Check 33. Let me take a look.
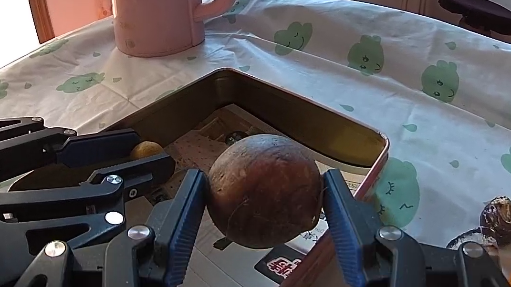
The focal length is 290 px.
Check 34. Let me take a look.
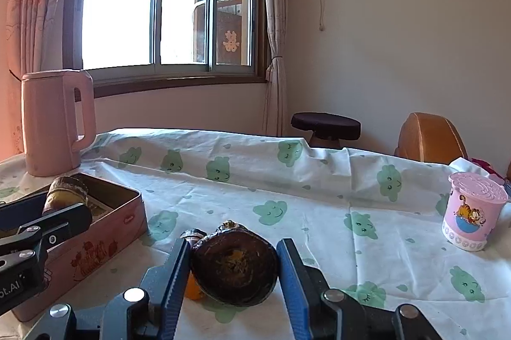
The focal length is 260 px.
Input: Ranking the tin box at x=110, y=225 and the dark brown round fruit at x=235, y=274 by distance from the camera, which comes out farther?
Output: the tin box
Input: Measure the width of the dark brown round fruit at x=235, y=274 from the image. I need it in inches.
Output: 1.6 in
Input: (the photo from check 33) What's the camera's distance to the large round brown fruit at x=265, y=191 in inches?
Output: 3.9 in
